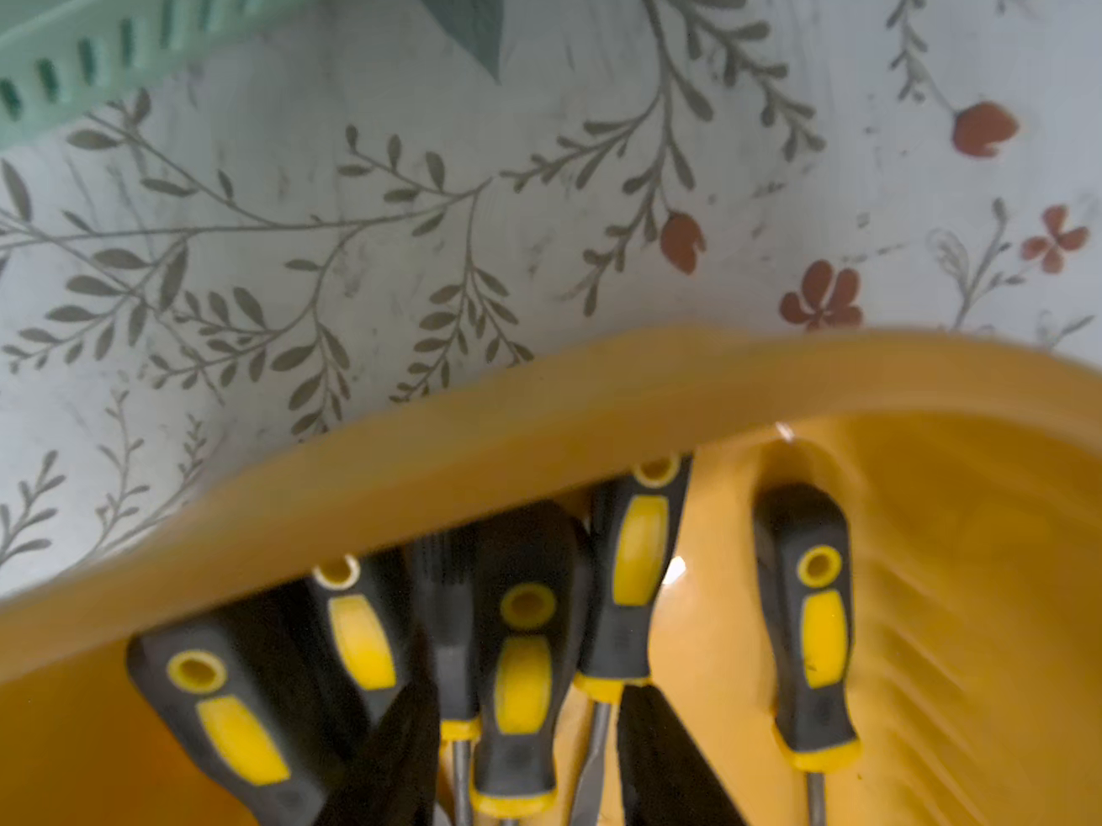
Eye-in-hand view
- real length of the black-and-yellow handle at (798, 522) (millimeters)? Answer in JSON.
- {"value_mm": 64}
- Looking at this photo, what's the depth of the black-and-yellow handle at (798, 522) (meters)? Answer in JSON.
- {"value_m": 0.108}
